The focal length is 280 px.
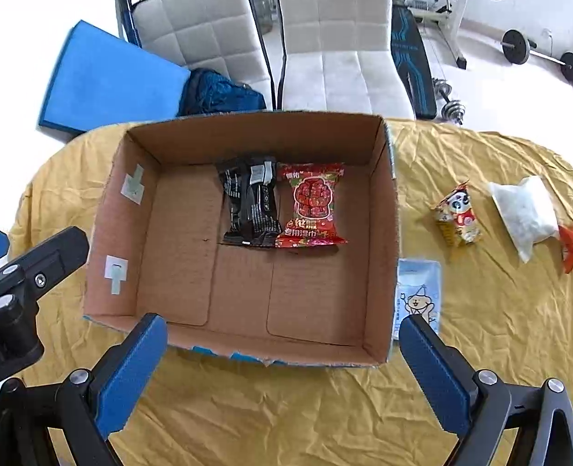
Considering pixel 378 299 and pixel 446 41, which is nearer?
pixel 378 299

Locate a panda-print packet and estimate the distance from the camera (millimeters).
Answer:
[457,215], 311 millimeters

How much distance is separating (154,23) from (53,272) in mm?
905

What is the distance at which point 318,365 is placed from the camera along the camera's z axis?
22.0 cm

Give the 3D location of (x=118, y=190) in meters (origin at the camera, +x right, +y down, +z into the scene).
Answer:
(-0.220, -0.056, 0.322)

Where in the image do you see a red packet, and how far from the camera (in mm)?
[314, 204], 332 mm

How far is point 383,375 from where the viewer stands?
0.30 metres

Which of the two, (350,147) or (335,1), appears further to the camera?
(335,1)

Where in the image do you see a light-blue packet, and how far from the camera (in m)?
(420, 291), 0.310 m

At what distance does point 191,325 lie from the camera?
343 millimetres

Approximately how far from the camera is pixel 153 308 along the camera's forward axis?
0.35m

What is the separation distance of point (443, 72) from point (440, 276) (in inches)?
63.54

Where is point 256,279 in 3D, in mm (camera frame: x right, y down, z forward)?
(-38, 59, 354)

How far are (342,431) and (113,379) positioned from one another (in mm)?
326

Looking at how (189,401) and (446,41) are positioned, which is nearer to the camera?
(189,401)

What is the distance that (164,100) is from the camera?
700 mm

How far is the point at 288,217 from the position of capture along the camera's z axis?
357mm

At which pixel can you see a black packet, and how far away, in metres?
(250, 206), 0.350 metres

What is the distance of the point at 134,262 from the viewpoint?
1.178ft

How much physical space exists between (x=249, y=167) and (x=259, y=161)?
0.01 metres

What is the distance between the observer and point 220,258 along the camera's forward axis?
0.37m

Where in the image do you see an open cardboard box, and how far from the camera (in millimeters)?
(381,218), 291 millimeters

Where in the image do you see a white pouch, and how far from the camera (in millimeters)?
[523,213], 297 millimeters
